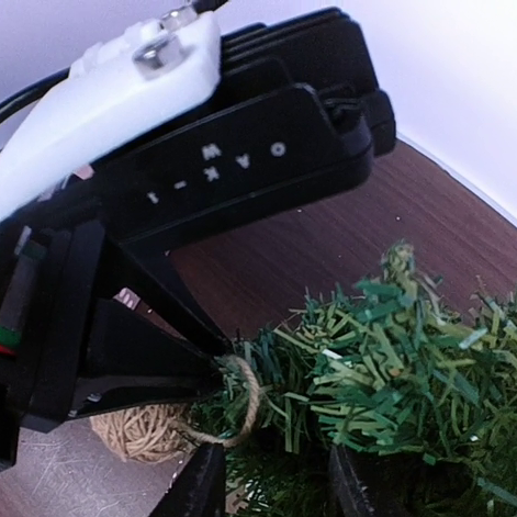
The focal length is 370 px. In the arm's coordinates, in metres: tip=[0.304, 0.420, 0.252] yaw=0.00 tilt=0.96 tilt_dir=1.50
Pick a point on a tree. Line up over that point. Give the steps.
Tree: at (409, 373)
Spot straight below the gripper: (272, 460)
Offset right in the picture: about 0.023 m
Offset up in the picture: about 0.016 m
Picture right, in the arm's axes = (cos(yaw), sin(yaw)) = (cos(0.00), sin(0.00)) = (1.000, 0.000)
Picture up, in the arm's axes = (-sin(yaw), cos(yaw)) = (0.000, 1.000)
Move = offset right * picture right + offset up * picture up = 0.023 * (1.000, 0.000) + 0.016 * (0.000, 1.000) = (0.023, 0.016) m
Goal = tip + move = (0.304, 0.420) + (0.023, 0.016) = (0.327, 0.436) m
Length of the move = sqrt(0.023^2 + 0.016^2) = 0.028 m
Already lined up (within 0.02 m)? 0.028 >= 0.02, so no
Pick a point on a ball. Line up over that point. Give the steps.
Ball: at (141, 430)
Spot straight below the gripper: (272, 460)
Offset right in the picture: about -0.051 m
Offset up in the picture: about 0.010 m
Picture right, in the arm's axes = (cos(yaw), sin(yaw)) = (cos(0.00), sin(0.00)) = (1.000, 0.000)
Picture up, in the arm's axes = (-sin(yaw), cos(yaw)) = (0.000, 1.000)
Move = offset right * picture right + offset up * picture up = -0.051 * (1.000, 0.000) + 0.010 * (0.000, 1.000) = (-0.051, 0.010) m
Goal = tip + move = (0.304, 0.420) + (-0.051, 0.010) = (0.253, 0.430) m
Length of the move = sqrt((-0.051)^2 + 0.010^2) = 0.052 m
Already lined up (within 0.02 m)? 0.052 >= 0.02, so no
